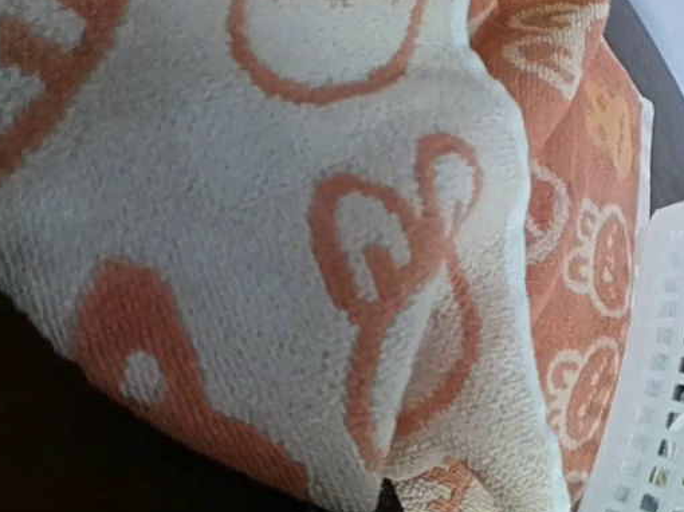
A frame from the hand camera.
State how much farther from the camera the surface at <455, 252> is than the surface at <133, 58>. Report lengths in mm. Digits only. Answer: 29
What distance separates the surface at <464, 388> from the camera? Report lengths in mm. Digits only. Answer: 96
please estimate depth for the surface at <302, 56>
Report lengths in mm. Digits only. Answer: 82
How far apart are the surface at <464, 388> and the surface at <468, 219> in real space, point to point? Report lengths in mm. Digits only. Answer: 38
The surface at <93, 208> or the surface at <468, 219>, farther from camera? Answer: surface at <468, 219>
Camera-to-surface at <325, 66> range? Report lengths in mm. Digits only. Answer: 84
